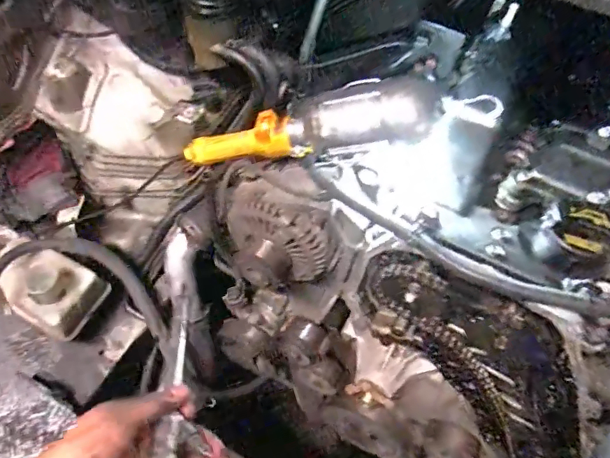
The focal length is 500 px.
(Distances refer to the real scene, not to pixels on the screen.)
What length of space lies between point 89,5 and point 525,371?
745 mm

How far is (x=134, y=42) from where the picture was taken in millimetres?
752

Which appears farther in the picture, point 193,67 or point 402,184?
point 193,67

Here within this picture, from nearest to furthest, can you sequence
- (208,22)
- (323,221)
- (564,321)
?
(564,321)
(323,221)
(208,22)

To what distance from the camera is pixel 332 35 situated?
828 mm

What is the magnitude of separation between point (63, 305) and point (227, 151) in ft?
1.215

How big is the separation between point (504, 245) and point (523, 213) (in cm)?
6.8

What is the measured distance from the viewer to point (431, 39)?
727 mm

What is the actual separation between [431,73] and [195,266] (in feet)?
1.612

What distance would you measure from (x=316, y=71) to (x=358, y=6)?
0.127 m

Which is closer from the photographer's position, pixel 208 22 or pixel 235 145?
pixel 235 145

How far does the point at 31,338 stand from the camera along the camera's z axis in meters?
1.408

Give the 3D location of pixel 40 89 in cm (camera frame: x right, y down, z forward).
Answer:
(-45.4, -24.0, 81.9)

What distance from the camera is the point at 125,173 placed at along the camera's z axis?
0.909 m

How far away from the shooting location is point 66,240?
0.803 metres

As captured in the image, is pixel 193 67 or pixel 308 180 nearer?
pixel 308 180

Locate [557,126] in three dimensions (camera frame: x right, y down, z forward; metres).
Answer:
(0.319, -0.130, 0.653)

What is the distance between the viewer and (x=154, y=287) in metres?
0.904

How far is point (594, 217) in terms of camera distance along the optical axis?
1.524ft

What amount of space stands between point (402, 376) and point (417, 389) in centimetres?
6.8

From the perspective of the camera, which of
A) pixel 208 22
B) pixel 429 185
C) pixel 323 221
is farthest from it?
pixel 208 22

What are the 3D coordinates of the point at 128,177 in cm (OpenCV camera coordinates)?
(-33.4, -9.8, 91.3)

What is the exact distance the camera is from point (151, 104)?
838 mm
